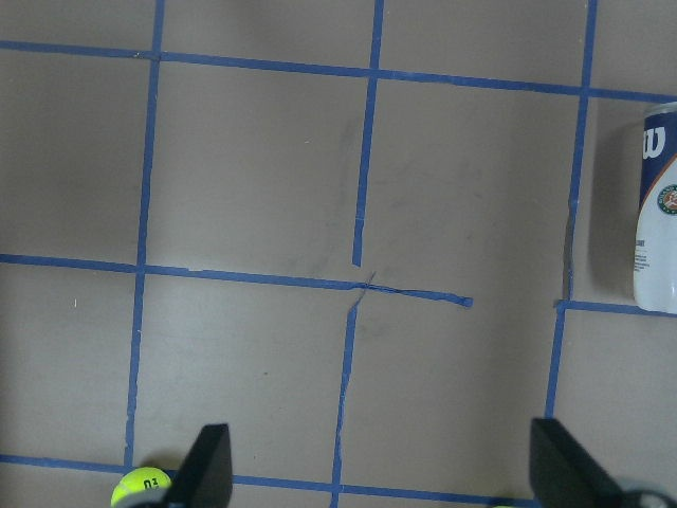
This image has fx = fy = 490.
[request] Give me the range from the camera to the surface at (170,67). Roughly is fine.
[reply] 22 in
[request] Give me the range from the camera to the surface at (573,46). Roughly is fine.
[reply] 21 in
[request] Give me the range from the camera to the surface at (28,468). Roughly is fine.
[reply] 23 in
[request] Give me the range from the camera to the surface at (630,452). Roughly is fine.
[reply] 23 in
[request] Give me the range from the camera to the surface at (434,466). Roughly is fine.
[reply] 23 in
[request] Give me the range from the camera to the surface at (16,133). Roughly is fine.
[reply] 22 in
